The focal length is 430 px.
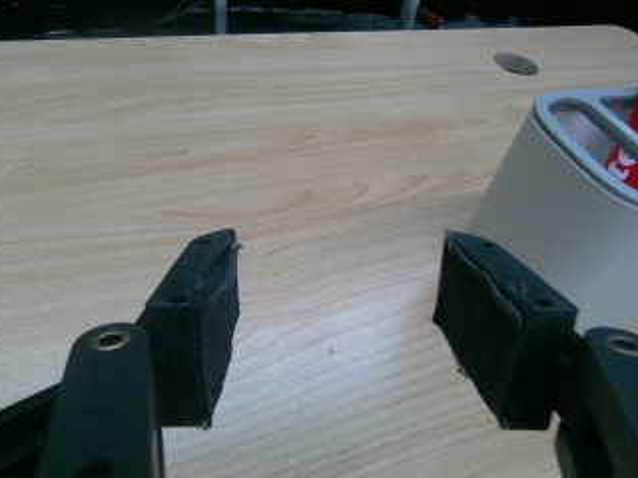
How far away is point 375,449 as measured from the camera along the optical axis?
0.195 metres

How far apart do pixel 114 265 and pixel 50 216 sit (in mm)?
56

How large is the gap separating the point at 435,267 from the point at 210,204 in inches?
5.82

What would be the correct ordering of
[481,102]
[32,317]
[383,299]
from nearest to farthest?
[32,317] → [383,299] → [481,102]

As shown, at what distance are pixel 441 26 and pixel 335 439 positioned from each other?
2.357m

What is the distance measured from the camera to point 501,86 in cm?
44.4

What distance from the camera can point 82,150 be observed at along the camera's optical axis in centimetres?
29.0

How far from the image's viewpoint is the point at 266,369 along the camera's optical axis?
0.692 ft

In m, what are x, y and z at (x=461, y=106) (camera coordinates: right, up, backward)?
(0.131, 0.123, -0.406)

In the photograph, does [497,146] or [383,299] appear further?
[497,146]

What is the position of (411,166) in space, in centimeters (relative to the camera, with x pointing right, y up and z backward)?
(7.1, 5.6, -33.5)

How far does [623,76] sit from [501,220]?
424 mm

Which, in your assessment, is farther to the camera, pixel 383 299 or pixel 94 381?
pixel 383 299

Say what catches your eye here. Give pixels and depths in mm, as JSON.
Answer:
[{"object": "holder", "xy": [573, 230], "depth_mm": 178}]

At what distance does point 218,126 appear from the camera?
0.330 meters

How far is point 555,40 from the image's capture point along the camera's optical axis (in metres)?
0.547

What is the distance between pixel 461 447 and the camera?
203 mm

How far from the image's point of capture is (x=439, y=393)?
0.218 m
